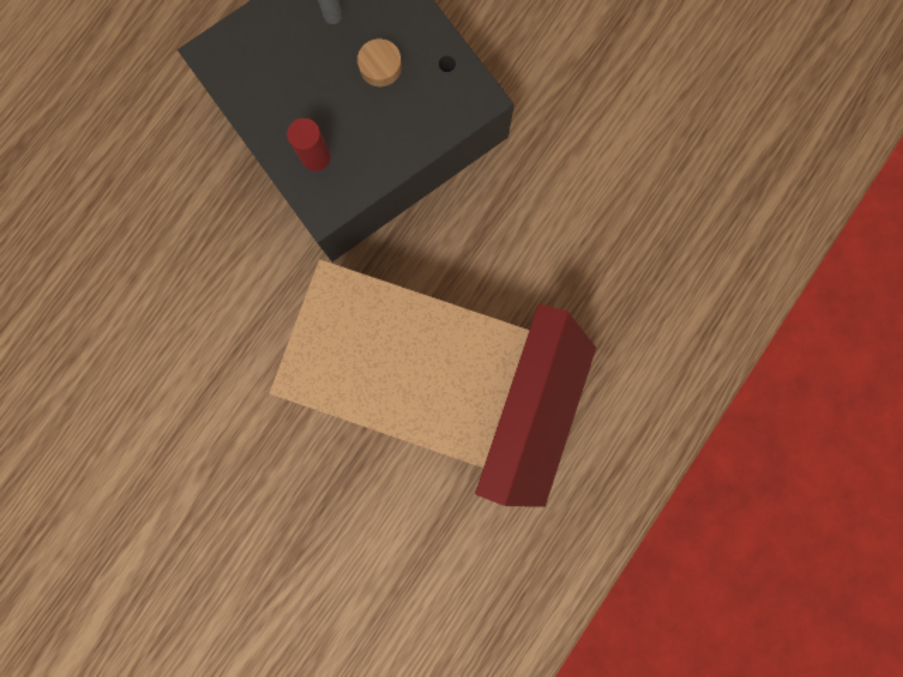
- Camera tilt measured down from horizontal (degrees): 83
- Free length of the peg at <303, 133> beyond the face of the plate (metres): 0.028
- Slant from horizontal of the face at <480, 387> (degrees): 0
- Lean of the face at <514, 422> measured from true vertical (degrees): 68
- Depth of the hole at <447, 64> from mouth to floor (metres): 0.014
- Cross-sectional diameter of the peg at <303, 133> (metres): 0.015
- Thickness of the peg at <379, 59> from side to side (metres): 0.021
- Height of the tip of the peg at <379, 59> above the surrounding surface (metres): 0.007
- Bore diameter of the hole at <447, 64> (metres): 0.009
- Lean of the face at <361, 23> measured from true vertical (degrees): 90
